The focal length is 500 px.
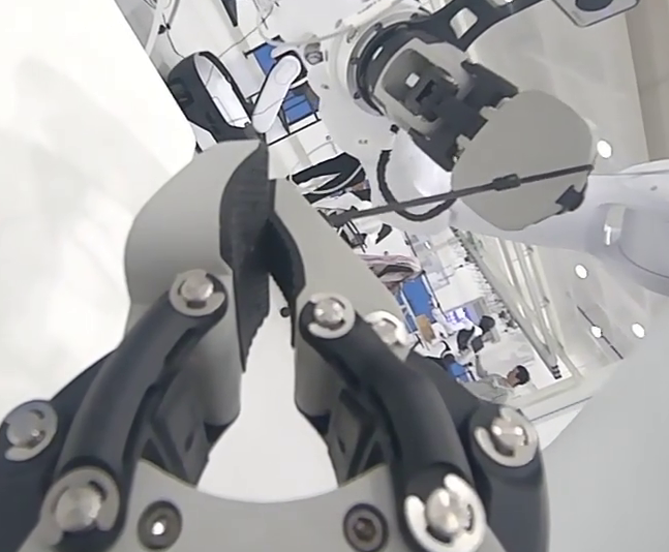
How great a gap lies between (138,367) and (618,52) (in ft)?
18.621

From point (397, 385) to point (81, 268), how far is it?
314 mm

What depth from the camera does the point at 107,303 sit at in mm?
349

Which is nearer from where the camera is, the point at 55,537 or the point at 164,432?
the point at 55,537

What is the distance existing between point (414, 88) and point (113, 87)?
0.402 meters

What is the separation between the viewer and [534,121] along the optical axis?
209 millimetres

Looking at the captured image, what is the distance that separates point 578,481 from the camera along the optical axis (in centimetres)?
41.8

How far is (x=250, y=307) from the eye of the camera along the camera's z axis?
11.5 centimetres

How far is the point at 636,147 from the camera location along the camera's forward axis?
530.5 centimetres

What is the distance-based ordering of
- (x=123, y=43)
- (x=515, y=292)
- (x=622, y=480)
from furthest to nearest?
(x=515, y=292), (x=123, y=43), (x=622, y=480)

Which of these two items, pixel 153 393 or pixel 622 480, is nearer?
pixel 153 393

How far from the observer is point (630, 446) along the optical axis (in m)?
0.399

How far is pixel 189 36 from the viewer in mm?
3468

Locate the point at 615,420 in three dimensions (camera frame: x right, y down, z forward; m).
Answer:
(0.208, 0.106, 0.419)

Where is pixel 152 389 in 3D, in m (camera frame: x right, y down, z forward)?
(-0.028, 0.018, 0.078)

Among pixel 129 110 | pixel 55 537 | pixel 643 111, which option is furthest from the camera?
pixel 643 111

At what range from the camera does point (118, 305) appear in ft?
1.186

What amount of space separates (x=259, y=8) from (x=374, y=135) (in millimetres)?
1933

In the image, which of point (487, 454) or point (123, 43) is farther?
point (123, 43)

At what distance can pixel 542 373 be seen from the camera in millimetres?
6220

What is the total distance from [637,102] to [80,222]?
18.842ft

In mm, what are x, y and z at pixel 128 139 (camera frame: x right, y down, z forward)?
(-219, -144, 491)

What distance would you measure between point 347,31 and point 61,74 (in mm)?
279
